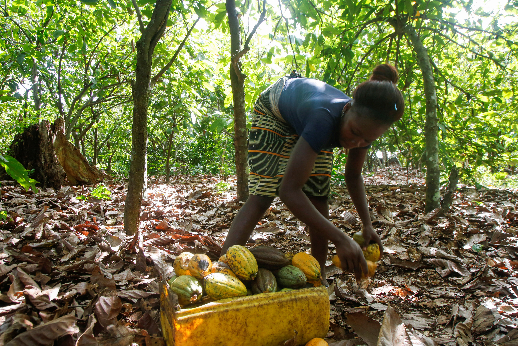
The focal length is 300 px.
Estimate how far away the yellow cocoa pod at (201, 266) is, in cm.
134.7
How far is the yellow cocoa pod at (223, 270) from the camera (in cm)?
137.7
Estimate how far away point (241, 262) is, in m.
1.35
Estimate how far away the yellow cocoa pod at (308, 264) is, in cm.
144.0
